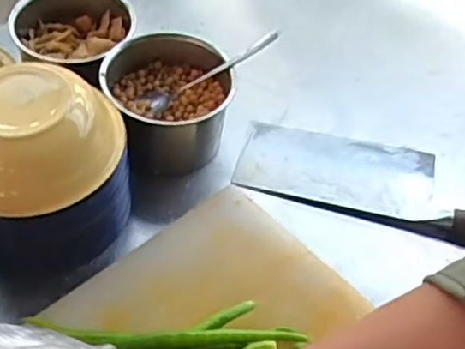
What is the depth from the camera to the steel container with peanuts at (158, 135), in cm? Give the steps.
Opposite edges: (166, 31), (166, 177)
True size parallel to the image plane ~ 17.6 cm
Apparent size = 177 - 31 = 146 px
Focal length ~ 640 px
Distance = focal length * true size / apparent size = 640 * 17.6 / 146 = 77.2 cm
